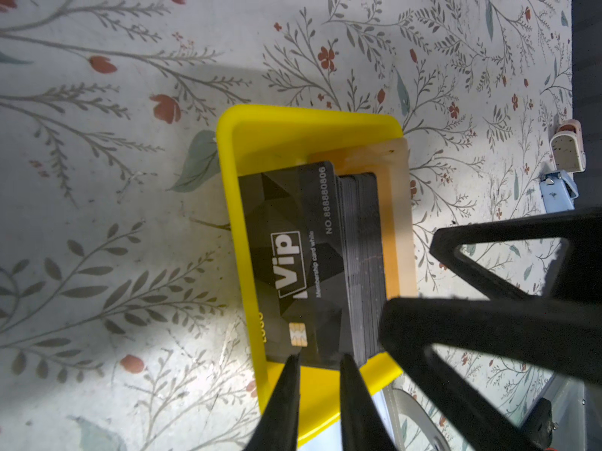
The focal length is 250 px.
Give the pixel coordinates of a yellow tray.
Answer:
(270, 129)

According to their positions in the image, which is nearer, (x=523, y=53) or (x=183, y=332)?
(x=183, y=332)

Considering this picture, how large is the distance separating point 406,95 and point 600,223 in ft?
0.449

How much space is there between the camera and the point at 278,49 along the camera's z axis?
14.0 cm

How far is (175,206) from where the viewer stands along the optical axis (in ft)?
0.393

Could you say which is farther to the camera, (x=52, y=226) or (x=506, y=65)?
(x=506, y=65)

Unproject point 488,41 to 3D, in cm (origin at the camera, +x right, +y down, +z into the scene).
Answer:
(19.1, -17.4, 24.3)

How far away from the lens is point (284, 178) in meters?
0.115

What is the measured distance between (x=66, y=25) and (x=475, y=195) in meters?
0.301

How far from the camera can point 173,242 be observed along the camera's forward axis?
0.120 meters

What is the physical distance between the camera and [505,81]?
0.263m

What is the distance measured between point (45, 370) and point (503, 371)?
0.405m

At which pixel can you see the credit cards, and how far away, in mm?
(301, 254), 117 mm

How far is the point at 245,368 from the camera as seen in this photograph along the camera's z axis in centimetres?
13.8

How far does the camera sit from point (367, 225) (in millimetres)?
117

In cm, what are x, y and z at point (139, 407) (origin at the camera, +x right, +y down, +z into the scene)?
(-7.0, 7.4, 11.6)

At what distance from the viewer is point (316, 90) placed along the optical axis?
152mm

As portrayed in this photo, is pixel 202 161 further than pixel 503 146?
No

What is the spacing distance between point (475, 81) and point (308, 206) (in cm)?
24.1
